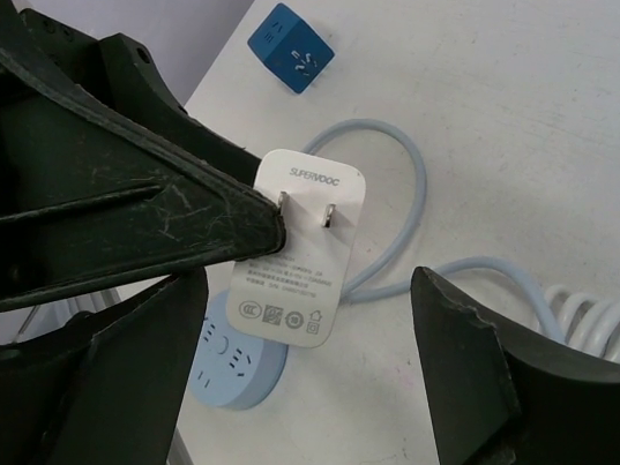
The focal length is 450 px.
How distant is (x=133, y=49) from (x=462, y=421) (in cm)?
19.3

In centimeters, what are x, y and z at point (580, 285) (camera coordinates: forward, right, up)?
(25.7, 15.8, -3.1)

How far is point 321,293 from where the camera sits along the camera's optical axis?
0.128 meters

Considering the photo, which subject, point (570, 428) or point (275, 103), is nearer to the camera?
point (570, 428)

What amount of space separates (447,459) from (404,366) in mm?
208

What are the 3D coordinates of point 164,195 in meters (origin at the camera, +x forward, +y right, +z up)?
(0.125, -0.040, 0.010)

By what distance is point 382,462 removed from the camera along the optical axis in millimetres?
295

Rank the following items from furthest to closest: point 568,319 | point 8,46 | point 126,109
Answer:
point 568,319 > point 126,109 > point 8,46

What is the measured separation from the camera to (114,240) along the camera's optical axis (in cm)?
12.8

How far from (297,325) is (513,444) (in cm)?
6.9

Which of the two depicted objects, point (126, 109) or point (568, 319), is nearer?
point (126, 109)

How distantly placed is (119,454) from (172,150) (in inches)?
2.92

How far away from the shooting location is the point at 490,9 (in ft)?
1.220

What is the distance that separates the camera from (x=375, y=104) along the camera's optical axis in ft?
1.374

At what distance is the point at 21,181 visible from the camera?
13.1 cm

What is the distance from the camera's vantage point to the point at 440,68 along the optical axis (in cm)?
38.4

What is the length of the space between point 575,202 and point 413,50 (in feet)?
0.707

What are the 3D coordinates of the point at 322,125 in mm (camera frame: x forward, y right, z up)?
(458, 13, 109)

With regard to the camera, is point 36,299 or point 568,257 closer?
point 36,299

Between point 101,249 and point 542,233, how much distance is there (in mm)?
257

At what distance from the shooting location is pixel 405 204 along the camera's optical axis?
1.173 feet

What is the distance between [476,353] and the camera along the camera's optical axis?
0.086m

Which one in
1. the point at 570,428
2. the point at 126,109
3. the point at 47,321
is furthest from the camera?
the point at 47,321
